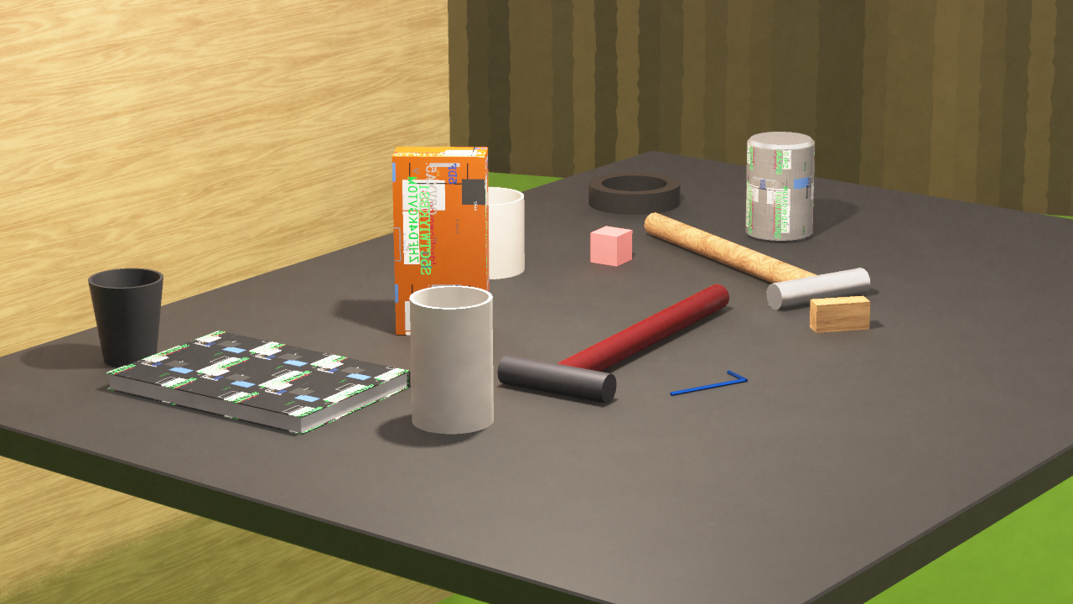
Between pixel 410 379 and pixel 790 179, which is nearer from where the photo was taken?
pixel 410 379

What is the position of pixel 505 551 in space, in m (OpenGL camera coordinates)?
(-0.024, -0.191, -1.984)

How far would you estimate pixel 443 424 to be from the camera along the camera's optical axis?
2.243m

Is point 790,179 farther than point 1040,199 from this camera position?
No

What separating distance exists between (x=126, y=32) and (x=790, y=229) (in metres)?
0.800

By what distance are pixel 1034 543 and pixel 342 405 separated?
71.80 inches

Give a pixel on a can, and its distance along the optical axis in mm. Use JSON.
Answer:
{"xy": [780, 187], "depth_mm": 2821}

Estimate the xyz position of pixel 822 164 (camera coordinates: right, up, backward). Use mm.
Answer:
(645, 310, -5846)

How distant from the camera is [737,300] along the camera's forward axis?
8.630 ft

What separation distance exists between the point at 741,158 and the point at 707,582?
4.034 meters

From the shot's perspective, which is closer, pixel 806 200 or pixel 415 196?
pixel 415 196

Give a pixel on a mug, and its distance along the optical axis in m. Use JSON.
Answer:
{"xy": [452, 359], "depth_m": 2.225}

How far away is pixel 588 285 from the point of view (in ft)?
8.816

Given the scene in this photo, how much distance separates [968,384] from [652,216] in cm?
58.8

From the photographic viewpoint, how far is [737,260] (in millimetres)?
2721

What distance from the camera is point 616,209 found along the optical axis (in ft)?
9.743

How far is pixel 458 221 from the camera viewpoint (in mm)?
2487

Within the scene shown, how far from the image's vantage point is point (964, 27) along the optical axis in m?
5.656

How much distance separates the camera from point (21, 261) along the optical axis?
2.921 meters
